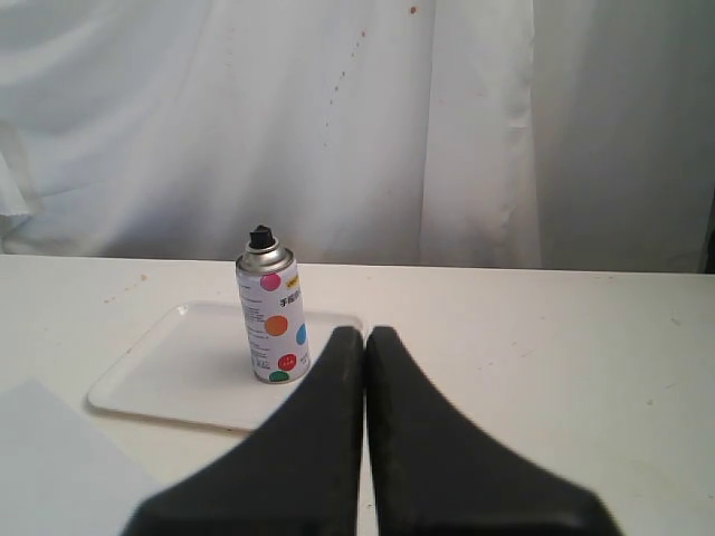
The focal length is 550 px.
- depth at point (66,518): 443mm.
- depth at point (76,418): 547mm.
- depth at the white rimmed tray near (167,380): 587mm.
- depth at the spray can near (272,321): 532mm.
